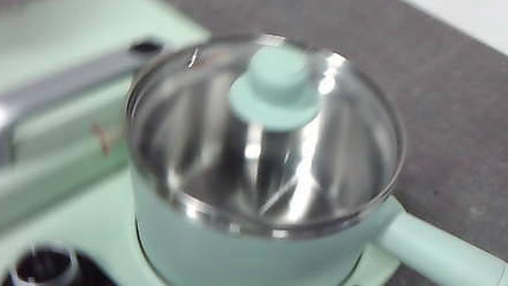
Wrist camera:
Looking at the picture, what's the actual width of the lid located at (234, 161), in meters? Close to 0.154 meters.
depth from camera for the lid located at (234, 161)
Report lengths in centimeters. The lid located at (234, 161) sits about 34.5 centimeters away.
